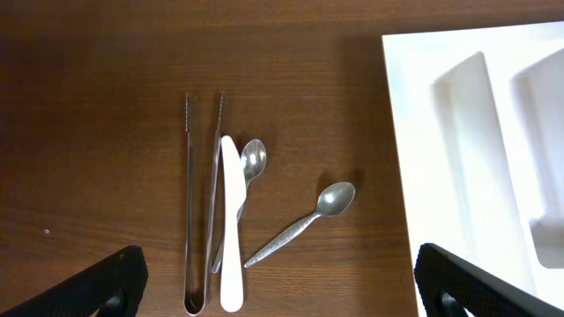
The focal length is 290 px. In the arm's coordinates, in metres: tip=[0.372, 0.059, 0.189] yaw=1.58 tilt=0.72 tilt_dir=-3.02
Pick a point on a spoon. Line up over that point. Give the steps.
Spoon: at (337, 195)
Spot straight below the gripper: (299, 243)
Error right in the picture ≈ 0.037 m
Error up in the picture ≈ 0.046 m
Picture right, in the arm's axes = (cos(yaw), sin(yaw)) = (cos(1.58), sin(1.58)) = (-0.009, 1.000)
Picture up, in the arm's axes = (-sin(yaw), cos(yaw)) = (-1.000, -0.009)
Move = error right · picture right + error up · picture up = 0.037 · (-0.009, 1.000) + 0.046 · (-1.000, -0.009) = (-0.046, 0.037) m
Goal = tip + move = (0.372, 0.059) + (-0.046, 0.037) = (0.326, 0.096) m
Length of the move = √((-0.046)² + 0.037²) = 0.059 m
Lined up before the move (within 0.02 m)? 0.059 ≥ 0.02, so no
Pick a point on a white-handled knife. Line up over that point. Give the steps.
White-handled knife: at (233, 175)
Spot straight below the gripper: (299, 243)
Error right in the picture ≈ -0.069 m
Error up in the picture ≈ 0.068 m
Picture right, in the arm's axes = (cos(yaw), sin(yaw)) = (cos(1.58), sin(1.58)) = (-0.009, 1.000)
Picture up, in the arm's axes = (-sin(yaw), cos(yaw)) = (-1.000, -0.009)
Move = error right · picture right + error up · picture up = -0.069 · (-0.009, 1.000) + 0.068 · (-1.000, -0.009) = (-0.067, -0.070) m
Goal = tip + move = (0.372, 0.059) + (-0.067, -0.070) = (0.305, -0.011) m
Length of the move = √((-0.067)² + (-0.070)²) = 0.097 m
Lined up before the move (within 0.02 m)? 0.097 ≥ 0.02, so no
